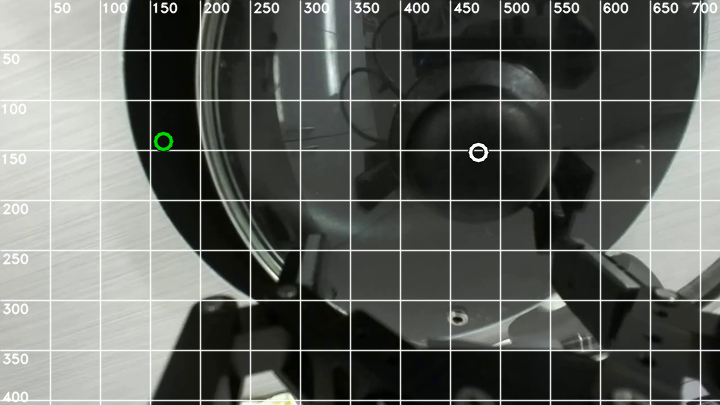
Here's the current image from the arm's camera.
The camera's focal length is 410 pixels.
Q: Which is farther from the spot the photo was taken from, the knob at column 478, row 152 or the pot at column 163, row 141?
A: The pot sits farther back.
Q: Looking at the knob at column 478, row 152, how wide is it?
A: I'd put it at 54 mm.
